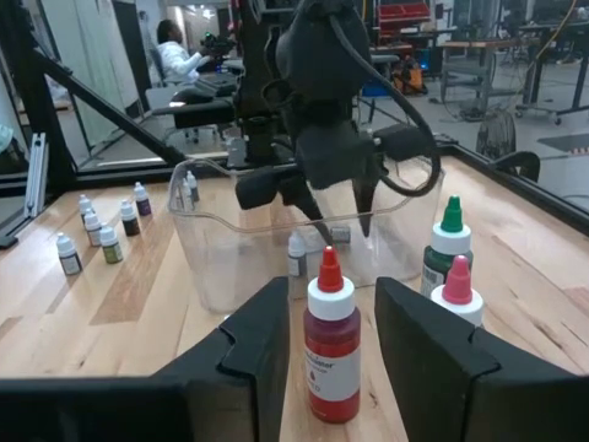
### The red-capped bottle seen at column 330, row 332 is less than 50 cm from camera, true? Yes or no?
Yes.

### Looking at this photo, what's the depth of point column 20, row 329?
Roughly 36.6 cm.

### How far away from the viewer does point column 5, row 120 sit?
Maybe 319.8 cm.

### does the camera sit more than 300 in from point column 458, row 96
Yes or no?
No.

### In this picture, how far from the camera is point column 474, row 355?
About 6.4 cm from the camera.

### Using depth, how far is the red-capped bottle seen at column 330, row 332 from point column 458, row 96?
It's about 327.9 cm.

